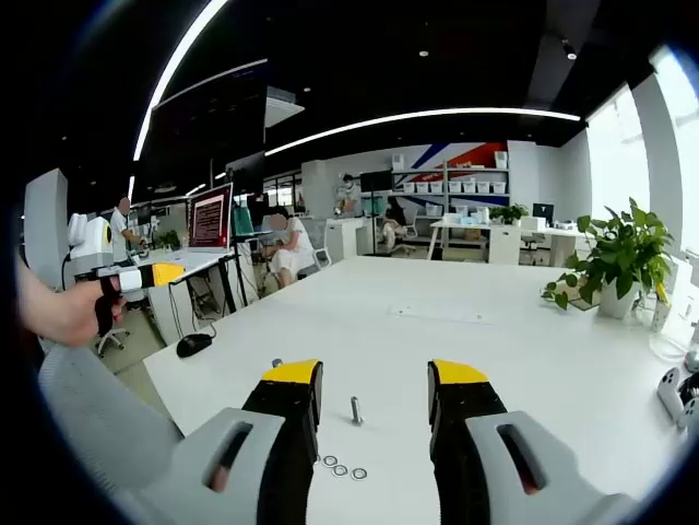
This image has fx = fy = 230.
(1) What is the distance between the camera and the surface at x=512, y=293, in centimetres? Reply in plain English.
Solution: The z-distance from the camera to the surface at x=512, y=293 is 68.4 cm.
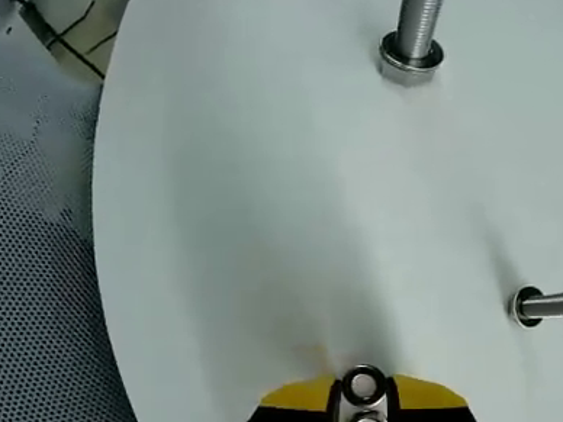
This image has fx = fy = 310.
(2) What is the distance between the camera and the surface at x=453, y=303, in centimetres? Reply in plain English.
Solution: The z-distance from the camera to the surface at x=453, y=303 is 11.6 cm.
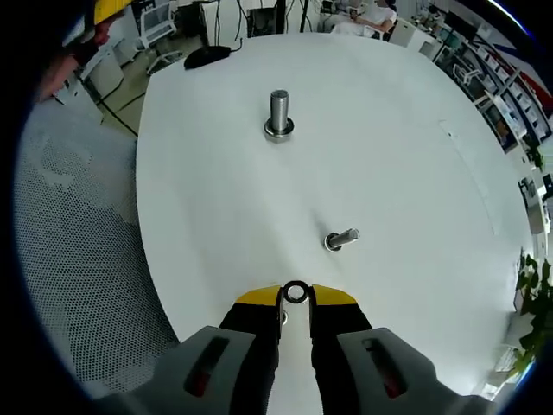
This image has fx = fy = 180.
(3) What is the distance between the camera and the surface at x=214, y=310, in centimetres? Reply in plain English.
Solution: The z-distance from the camera to the surface at x=214, y=310 is 15.7 cm.
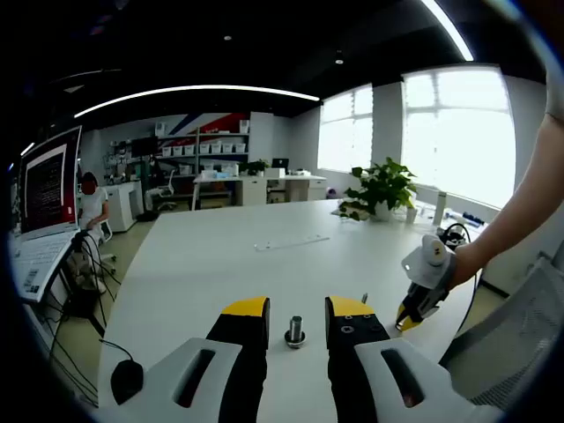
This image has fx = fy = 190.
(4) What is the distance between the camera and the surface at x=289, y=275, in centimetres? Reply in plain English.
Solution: The z-distance from the camera to the surface at x=289, y=275 is 48.5 cm.
